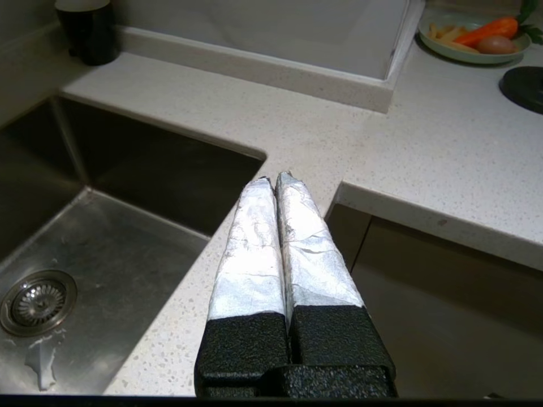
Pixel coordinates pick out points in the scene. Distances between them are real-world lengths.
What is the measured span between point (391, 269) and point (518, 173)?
203 mm

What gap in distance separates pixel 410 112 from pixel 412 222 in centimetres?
20.4

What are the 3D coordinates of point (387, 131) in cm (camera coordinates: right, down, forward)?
(16.4, -10.3, 54.1)

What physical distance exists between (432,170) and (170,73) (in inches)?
17.53

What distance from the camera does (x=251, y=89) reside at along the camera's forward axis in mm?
605

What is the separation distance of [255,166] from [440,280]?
0.30 metres

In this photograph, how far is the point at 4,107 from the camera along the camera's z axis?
1.762ft

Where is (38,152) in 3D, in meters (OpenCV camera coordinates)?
(-0.393, -0.087, 0.588)

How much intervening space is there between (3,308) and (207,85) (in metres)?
0.48

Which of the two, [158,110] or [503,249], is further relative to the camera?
[158,110]

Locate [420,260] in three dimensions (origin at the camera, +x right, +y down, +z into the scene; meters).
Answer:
(0.203, 0.079, 0.522)

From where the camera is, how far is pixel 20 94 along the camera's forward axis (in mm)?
559

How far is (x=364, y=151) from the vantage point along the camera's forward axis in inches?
19.98

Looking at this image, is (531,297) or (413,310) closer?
(531,297)

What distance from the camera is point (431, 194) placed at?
0.46 metres

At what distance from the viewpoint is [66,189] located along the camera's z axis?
0.67m

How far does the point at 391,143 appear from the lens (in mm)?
523

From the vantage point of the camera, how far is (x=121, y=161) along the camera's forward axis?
2.054 ft

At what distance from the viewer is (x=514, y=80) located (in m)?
0.63

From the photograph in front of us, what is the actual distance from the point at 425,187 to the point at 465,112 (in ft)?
0.66
